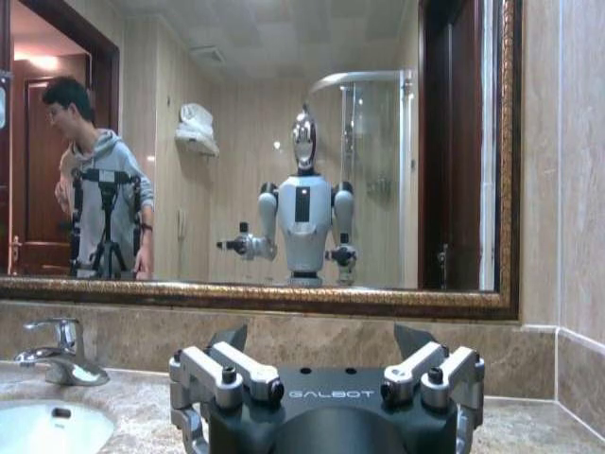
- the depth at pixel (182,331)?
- 0.750 m
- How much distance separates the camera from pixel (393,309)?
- 0.693 m
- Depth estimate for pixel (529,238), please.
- 0.668 m
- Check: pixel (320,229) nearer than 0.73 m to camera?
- No
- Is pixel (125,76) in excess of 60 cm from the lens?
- Yes
